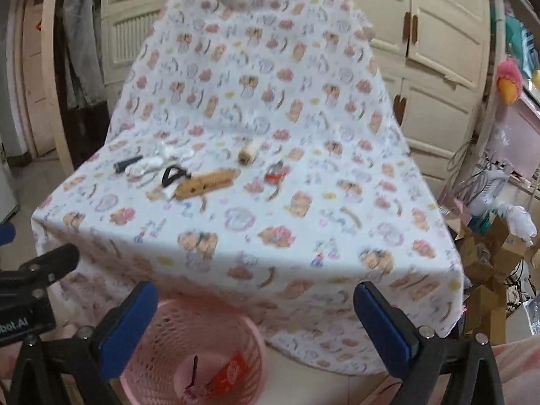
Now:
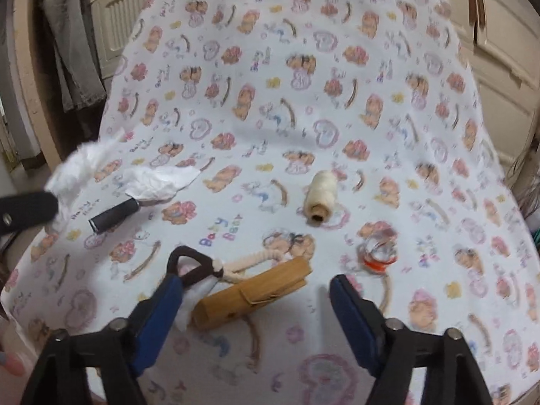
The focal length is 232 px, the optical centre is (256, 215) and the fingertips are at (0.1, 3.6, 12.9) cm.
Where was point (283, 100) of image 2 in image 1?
[235, 105]
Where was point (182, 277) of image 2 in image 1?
[171, 177]
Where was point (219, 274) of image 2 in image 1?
[189, 176]
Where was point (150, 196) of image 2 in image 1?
[152, 153]
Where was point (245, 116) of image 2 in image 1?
[211, 116]
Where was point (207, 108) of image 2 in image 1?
[187, 110]
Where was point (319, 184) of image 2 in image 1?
[247, 146]
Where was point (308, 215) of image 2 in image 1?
[239, 160]
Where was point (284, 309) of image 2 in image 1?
[220, 192]
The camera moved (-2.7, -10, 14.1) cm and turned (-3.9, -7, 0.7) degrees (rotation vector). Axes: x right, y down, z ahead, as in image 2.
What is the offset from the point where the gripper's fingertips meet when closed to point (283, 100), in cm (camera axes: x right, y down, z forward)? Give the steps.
Same point in image 1: (235, 105)
Lens distortion: too large to triangulate
Depth ≈ 25.8 cm
Right of the camera ≈ 3.4 cm
Down from the camera ≈ -14.1 cm
From the fingertips = (right, down, depth) - fingertips = (3.4, -14.1, 25.8) - (0.1, 3.6, 12.9) = (3.3, -17.7, 12.9) cm
Between the fingers? no
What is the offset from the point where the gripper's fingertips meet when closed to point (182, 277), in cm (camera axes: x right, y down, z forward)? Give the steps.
Same point in image 1: (171, 177)
Lens distortion: small
Without the rotation = (171, 177) rotated by (3.9, 7, -0.7) degrees = (201, 163)
Parallax in y = 163 - 277 = -114 px
Pixels from centre = 163 - 215 = -52 px
Depth = (focal length · move down - pixels from centre · move ahead) / parallax = (232 · (-10) - (-52) · 14.1) / (-114) = (-2320 - (-733.2)) / (-114) = -1586.8 / (-114) = 13.9 cm
Right of the camera ≈ -4.7 cm
Down from the camera ≈ 3.9 cm
From the fingertips = (right, down, depth) - fingertips = (-4.7, 3.9, 13.9) - (0.1, 3.6, 12.9) = (-4.8, 0.3, 1.0) cm
Between the fingers? maybe
